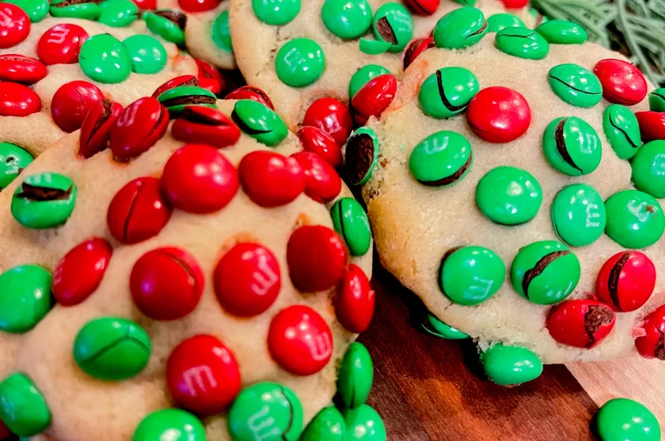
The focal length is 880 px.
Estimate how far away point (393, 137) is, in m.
0.189
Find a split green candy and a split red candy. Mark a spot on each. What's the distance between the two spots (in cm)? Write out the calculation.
Split green candy: at (112, 349), depth ≈ 14.8 cm
Split red candy: at (203, 375), depth ≈ 14.9 cm
Difference in the image plane ≈ 1.6 cm
Depth difference = 14.9 − 14.8 = 0.1 cm
Distance = √(difference in the image plane² + depth difference²) = √(1.6² + 0.1²) = 1.6 cm
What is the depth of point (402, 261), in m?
0.183
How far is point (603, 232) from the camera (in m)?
0.183
